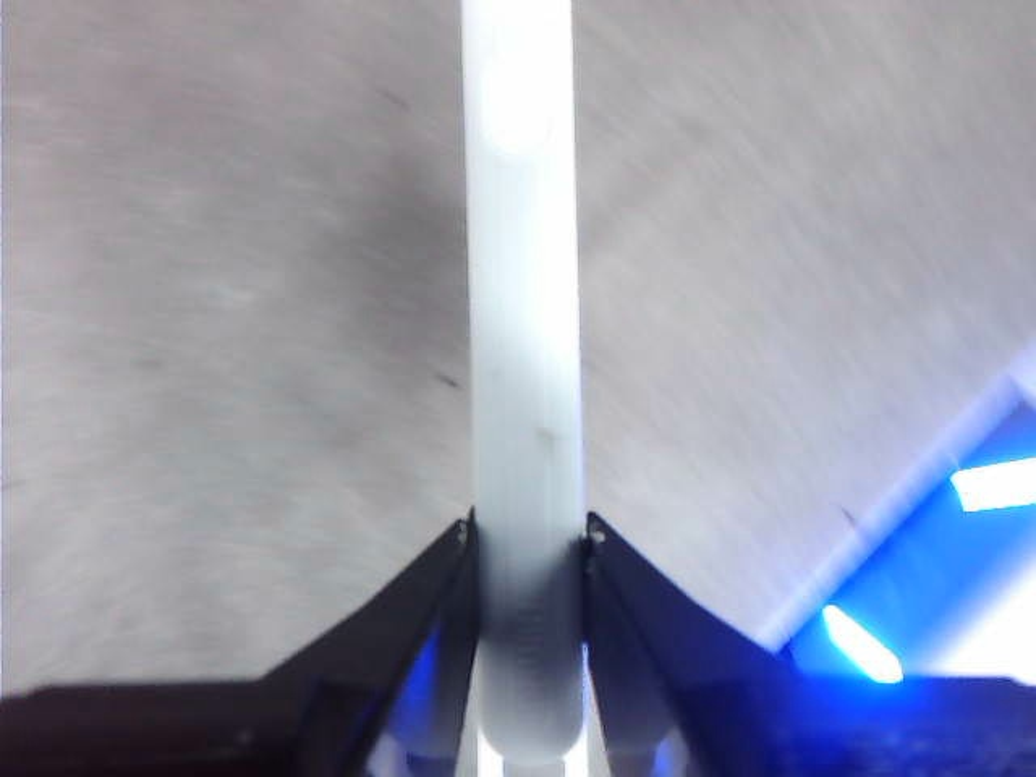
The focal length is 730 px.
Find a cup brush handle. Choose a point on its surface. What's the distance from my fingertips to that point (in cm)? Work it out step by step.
Where the fingertips would meet: at (529, 537), depth ≈ 13.3 cm
Cup brush handle: at (522, 322), depth ≈ 11.4 cm
Ahead = object depth - fingertip depth = 11.4 - 13.3 = -1.9 cm
Right of the fingertips ≈ -0.1 cm
Down from the fingertips ≈ -3.7 cm
Total distance = √(ahead² + right² + down²) = √((-1.9)² + (-0.1)² + (-3.7)²) = 4.2 cm
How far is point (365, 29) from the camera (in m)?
0.309
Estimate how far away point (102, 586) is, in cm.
29.2
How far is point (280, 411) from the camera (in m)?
0.293
